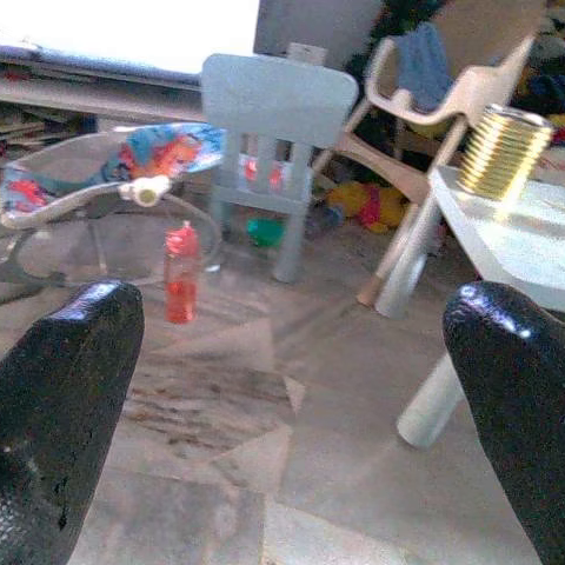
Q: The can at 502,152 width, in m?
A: 0.147
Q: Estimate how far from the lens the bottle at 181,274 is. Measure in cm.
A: 116.7
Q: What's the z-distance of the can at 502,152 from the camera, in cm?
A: 102.0
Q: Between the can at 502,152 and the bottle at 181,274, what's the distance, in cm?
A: 76.6
